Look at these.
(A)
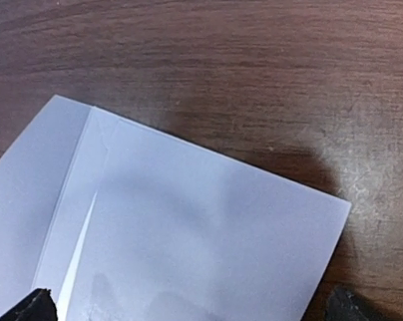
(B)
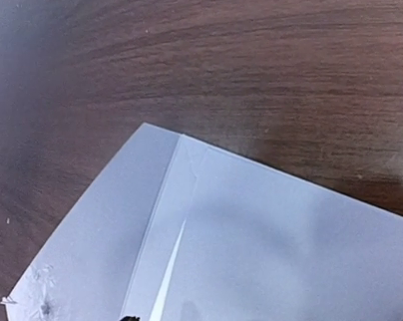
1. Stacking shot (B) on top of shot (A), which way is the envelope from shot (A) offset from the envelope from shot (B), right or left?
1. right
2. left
2
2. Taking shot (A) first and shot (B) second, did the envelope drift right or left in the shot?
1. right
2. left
1
